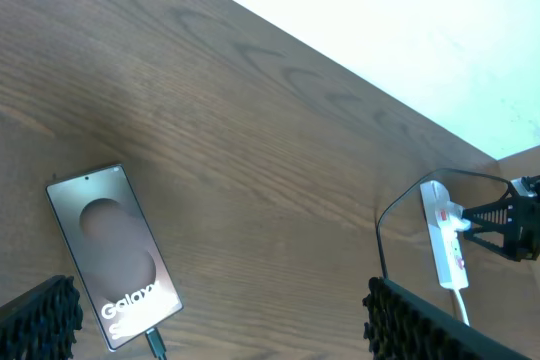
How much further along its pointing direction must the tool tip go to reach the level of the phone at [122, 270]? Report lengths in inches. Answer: Looks like 6.8 in.
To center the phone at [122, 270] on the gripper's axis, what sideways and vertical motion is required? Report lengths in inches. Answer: Shift 4.1 in to the left and 5.6 in down.
